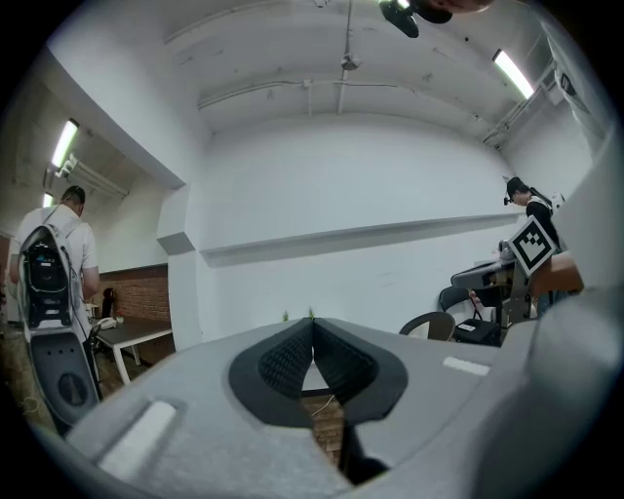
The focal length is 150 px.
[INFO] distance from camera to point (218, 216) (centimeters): 125
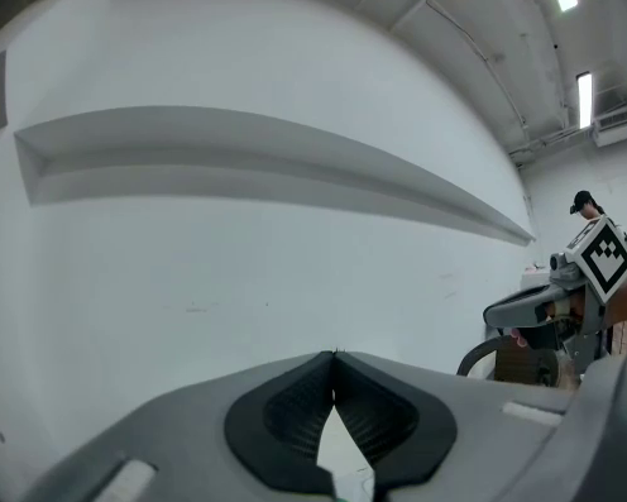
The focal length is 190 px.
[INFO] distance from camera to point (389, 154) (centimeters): 58
